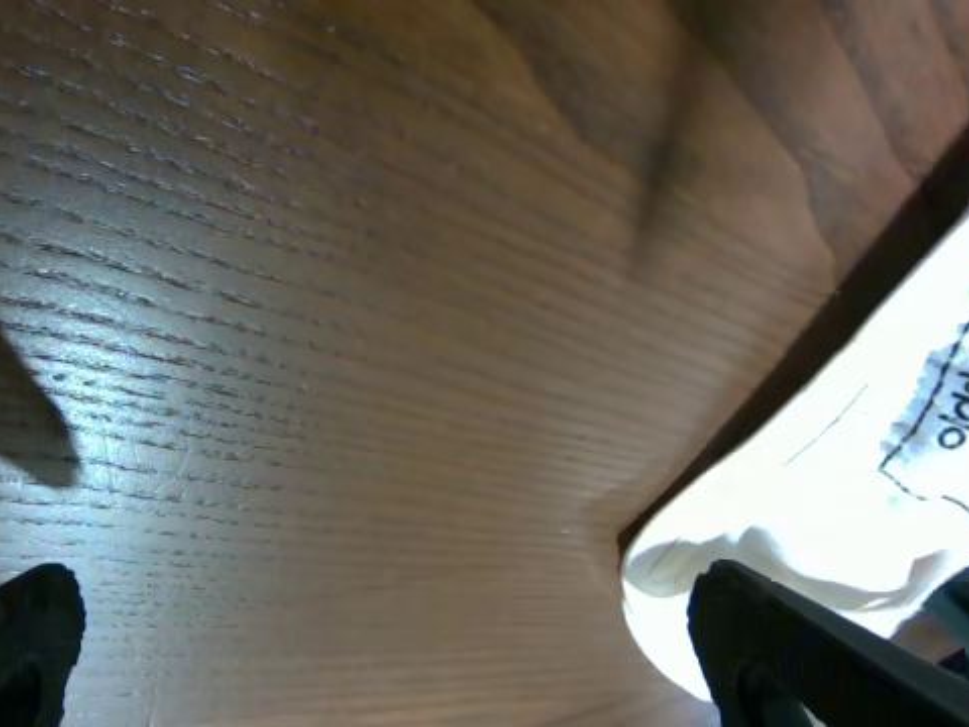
How far does the white fabric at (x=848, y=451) sit to either side of the jaws? Use centimeters. Digits only. Count right as positive.
+12.2
Approach-axis distance from fingertips to the white fabric, please. Use centimeters. Digits only.
7.3
